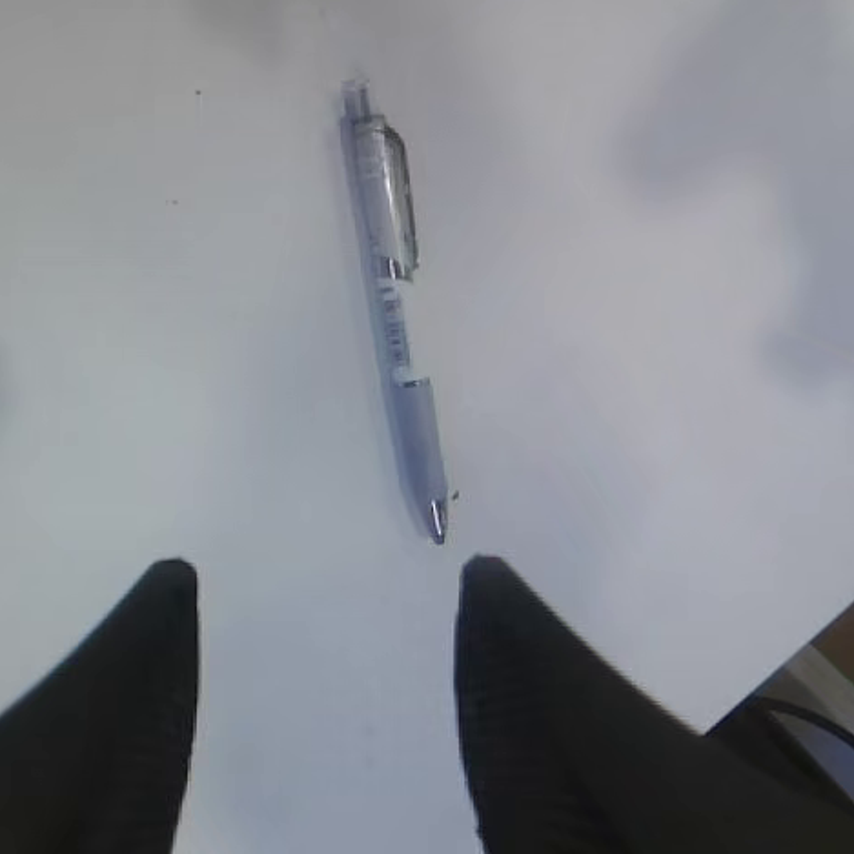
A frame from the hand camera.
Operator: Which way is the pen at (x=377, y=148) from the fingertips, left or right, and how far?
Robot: 17 mm right, roughly.
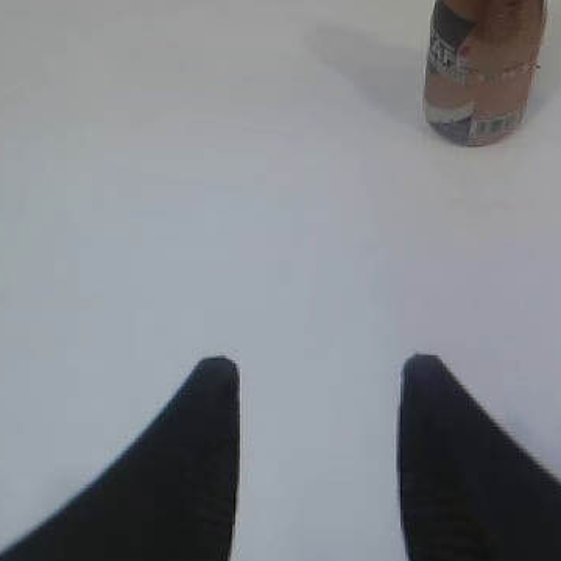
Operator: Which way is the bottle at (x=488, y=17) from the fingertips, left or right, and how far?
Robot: 85 mm right, roughly.
